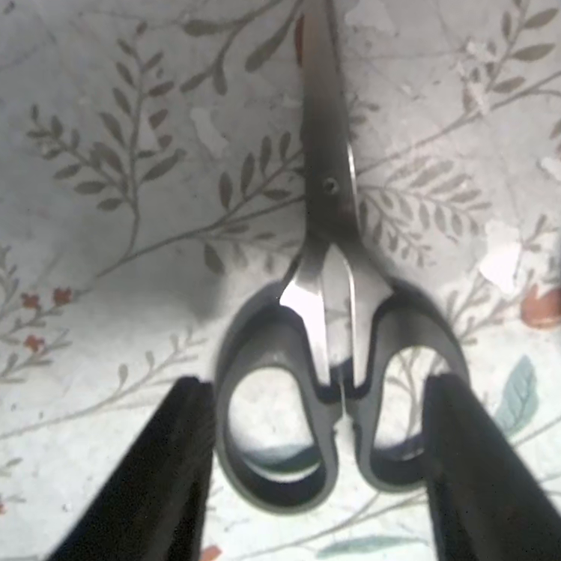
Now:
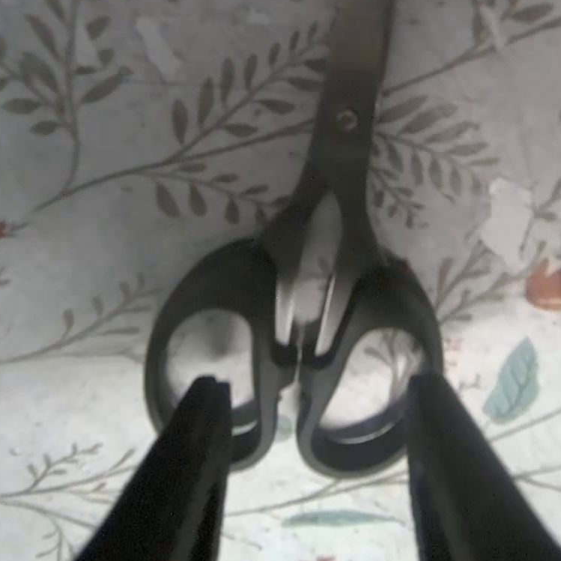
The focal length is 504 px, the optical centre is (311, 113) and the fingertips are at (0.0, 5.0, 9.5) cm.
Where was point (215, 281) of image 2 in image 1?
[254, 327]
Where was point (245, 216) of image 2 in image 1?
[280, 268]
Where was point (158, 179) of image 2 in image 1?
[206, 241]
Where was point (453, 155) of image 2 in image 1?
[453, 202]
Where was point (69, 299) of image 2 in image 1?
[124, 354]
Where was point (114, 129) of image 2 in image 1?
[169, 201]
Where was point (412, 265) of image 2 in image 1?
[424, 299]
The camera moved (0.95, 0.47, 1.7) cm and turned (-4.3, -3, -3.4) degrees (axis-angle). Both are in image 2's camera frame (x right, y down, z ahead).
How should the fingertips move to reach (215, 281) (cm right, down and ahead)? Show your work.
In image 1: (254, 327)
Lens distortion: small
With the camera's turn undone = (254, 327) rotated by (4.3, 3, 3.4) degrees = (271, 280)
Disparity in x = 271 - 215 = 56 px
Pixels from centre = 271 - 311 = -40 px
Depth = (focal length * move right - pixels from centre * move ahead) / disparity = (504 * 0.95 - (-40) * 1.7) / 56 = (478.8 - (-68)) / 56 = 546.8 / 56 = 9.8 cm
Right of the camera ~ -1.9 cm
Down from the camera ~ 3.0 cm
From the fingertips = (right, down, depth) - fingertips = (-1.9, 3.0, 9.8) - (0.0, 5.0, 9.5) = (-1.9, -2.0, 0.3) cm
Between the fingers? maybe
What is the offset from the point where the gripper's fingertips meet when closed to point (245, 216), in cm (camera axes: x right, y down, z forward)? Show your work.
In image 1: (280, 268)
Lens distortion: small
With the camera's turn undone = (280, 268) rotated by (4.3, 3, 3.4) degrees = (299, 226)
Disparity in x = 299 - 245 = 54 px
Pixels from centre = 299 - 311 = -12 px
Depth = (focal length * move right - pixels from centre * move ahead) / disparity = (504 * 0.95 - (-12) * 1.7) / 54 = (478.8 - (-20.4)) / 54 = 499.2 / 54 = 9.2 cm
Right of the camera = (x - centre x) * depth / focal length = (245 - 311) * 9.2 / 504 = -1.2 cm
Down from the camera = (y - centre y) * depth / focal length = (216 - 113) * 9.2 / 504 = 1.9 cm
From the fingertips = (right, down, depth) - fingertips = (-1.2, 1.9, 9.2) - (0.0, 5.0, 9.5) = (-1.2, -3.1, -0.3) cm
Between the fingers? no
